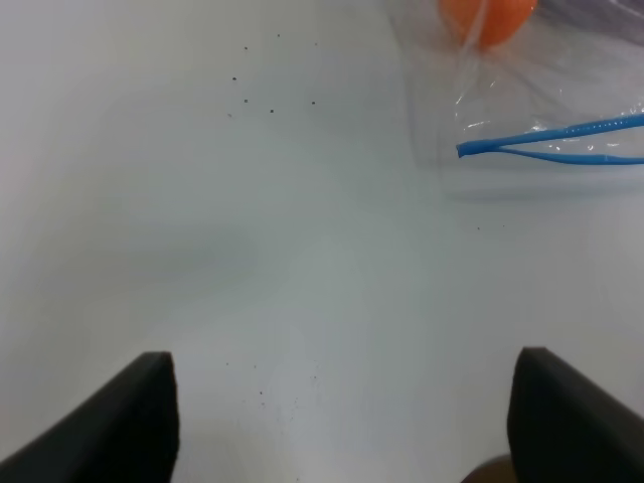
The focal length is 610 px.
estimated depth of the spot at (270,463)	39.8 cm
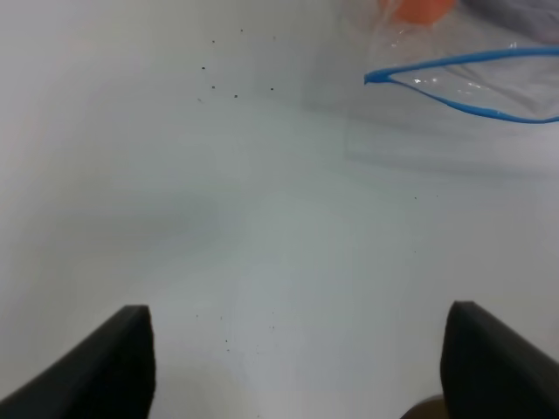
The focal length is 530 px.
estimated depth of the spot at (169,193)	44.8 cm
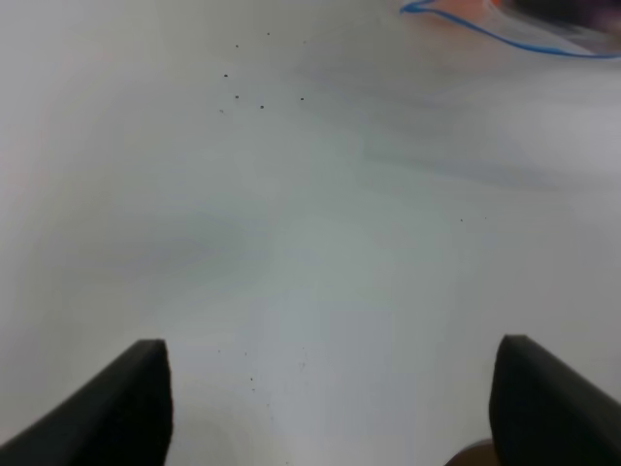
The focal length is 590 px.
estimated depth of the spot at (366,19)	50.7 cm
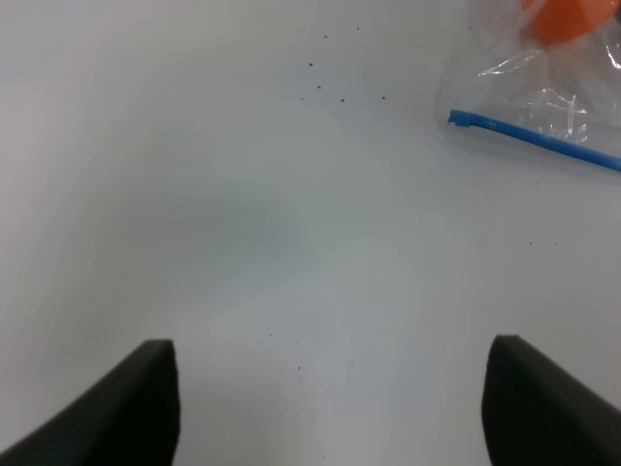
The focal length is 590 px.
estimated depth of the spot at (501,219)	46.1 cm
